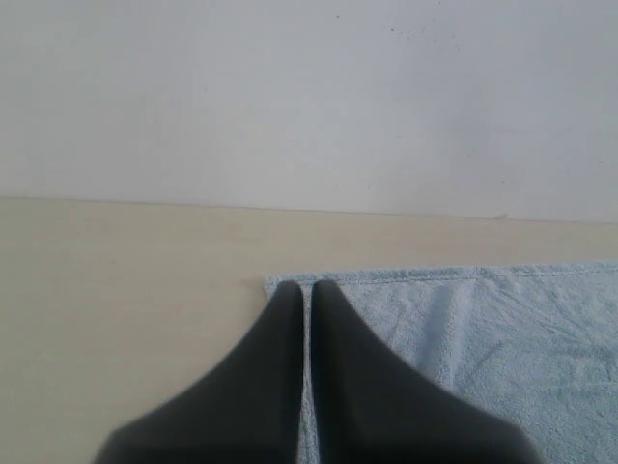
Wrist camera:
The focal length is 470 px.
estimated depth of the spot at <86, 128> ... 69.2cm.
extra camera distance the spot at <263, 23> compared to the spot at <17, 395> ... 19.0cm.
the spot at <563, 192> camera distance ... 75.8cm.
more distant: the spot at <327, 23> or the spot at <453, 373> ... The spot at <327, 23>.
